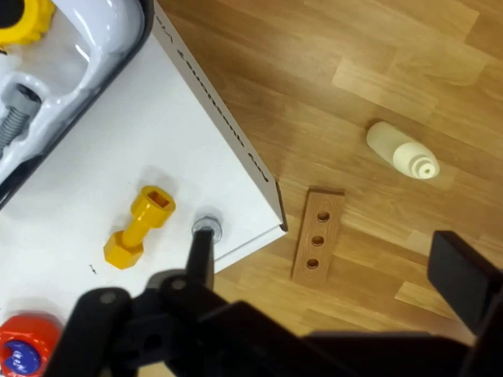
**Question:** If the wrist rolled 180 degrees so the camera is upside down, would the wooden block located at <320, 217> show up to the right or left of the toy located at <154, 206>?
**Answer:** left

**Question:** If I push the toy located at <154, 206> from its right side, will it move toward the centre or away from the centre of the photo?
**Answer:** away from the centre

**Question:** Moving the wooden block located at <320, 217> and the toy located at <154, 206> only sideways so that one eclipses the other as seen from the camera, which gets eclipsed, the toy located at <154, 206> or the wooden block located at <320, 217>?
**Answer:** the wooden block

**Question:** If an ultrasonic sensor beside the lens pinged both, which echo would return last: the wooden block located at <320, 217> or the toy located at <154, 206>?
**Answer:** the wooden block

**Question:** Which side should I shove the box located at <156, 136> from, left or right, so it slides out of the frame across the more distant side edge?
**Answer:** left

